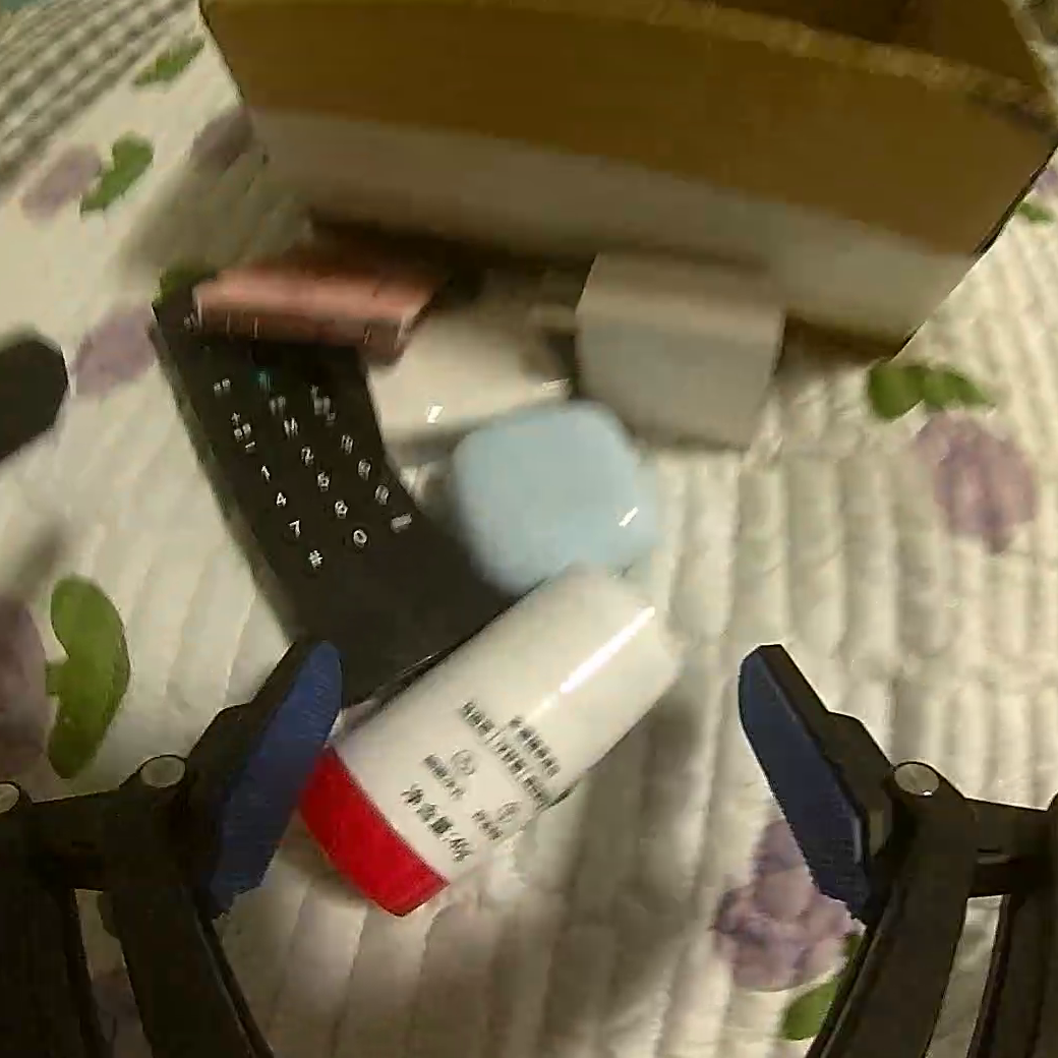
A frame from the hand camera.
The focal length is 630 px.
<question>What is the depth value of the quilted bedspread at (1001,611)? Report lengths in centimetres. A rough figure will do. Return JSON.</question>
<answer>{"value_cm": 13}</answer>
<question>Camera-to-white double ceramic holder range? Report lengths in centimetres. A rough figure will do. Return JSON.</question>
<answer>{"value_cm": null}</answer>
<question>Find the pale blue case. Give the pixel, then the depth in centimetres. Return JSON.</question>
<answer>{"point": [553, 500], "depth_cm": 15}</answer>
